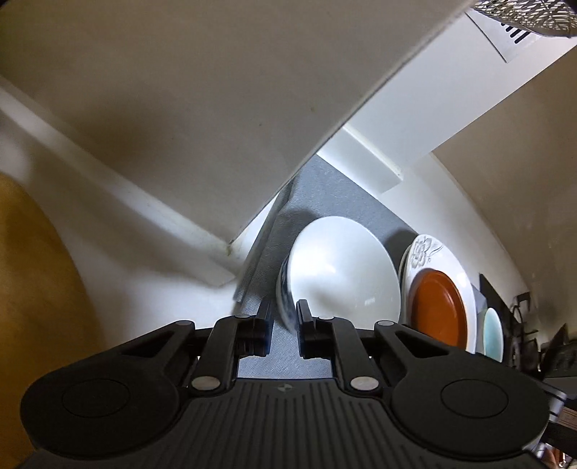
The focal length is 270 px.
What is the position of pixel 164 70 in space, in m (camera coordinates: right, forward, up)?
(-0.043, 0.074, 0.061)

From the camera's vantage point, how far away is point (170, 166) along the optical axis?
119 mm

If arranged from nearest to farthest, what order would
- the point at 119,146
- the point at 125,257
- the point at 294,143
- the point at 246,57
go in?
the point at 246,57 → the point at 294,143 → the point at 119,146 → the point at 125,257

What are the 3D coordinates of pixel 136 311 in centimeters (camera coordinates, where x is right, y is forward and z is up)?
(-11.2, 17.4, -5.1)

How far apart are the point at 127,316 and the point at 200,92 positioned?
0.164m

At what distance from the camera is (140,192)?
14.7 cm

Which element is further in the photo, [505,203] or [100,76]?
[505,203]

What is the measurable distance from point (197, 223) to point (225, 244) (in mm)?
23

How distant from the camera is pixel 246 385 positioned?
0.198 feet

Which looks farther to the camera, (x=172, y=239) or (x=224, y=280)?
(x=224, y=280)

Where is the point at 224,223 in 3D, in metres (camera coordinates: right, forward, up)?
(-0.035, 0.147, 0.011)

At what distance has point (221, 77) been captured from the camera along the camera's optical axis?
0.073 meters

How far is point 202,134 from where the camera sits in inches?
3.77

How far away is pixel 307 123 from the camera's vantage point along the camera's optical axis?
79 millimetres

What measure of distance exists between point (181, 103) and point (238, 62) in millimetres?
31

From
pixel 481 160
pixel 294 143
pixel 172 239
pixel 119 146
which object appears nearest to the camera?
pixel 294 143

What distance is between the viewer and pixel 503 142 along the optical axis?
13.16 inches

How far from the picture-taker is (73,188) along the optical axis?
6.11 inches

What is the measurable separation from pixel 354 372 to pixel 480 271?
1.981 feet

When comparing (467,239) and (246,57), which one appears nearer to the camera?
(246,57)

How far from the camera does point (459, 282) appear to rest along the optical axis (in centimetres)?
35.1

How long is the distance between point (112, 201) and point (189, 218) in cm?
5.5

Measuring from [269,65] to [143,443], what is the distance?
0.323ft
